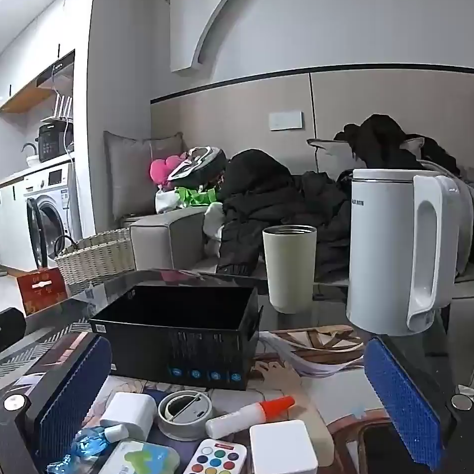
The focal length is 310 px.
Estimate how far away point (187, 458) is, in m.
0.209
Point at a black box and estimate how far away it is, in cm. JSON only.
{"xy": [174, 334], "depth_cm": 29.2}
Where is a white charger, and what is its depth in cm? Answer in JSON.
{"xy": [283, 455], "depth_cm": 18.5}
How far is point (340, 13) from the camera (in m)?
1.188
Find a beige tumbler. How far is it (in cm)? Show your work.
Location: (288, 246)
Opposite edges: (266, 269), (314, 269)
Size in pixels = 314 - 266 = 48 px
Real size ≈ 7.3 cm
Depth = focal length * real size / size in pixels = 310 * 7.3 / 48 = 47.1 cm
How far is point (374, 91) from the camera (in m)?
1.226
